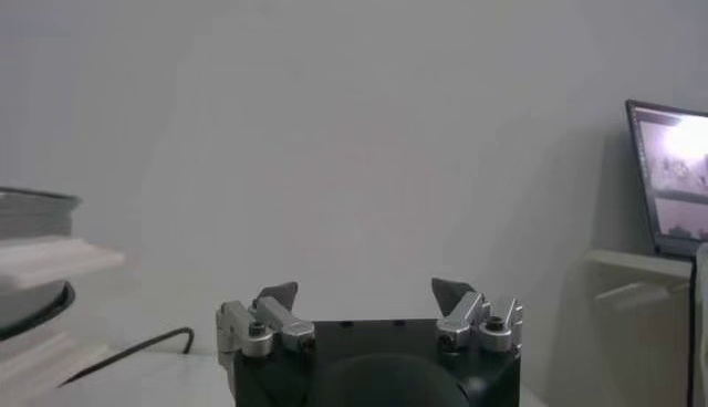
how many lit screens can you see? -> there's one lit screen, over on the right.
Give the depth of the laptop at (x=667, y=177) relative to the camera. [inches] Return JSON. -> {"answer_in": 21.8}
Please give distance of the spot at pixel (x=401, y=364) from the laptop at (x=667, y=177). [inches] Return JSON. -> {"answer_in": 25.2}
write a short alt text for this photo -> robot gripper facing a blank pale wall
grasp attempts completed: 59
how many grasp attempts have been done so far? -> 59 grasp attempts have been completed.
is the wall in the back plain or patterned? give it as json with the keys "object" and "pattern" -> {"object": "wall", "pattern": "plain"}
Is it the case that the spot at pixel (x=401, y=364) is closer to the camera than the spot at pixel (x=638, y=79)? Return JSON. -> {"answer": true}
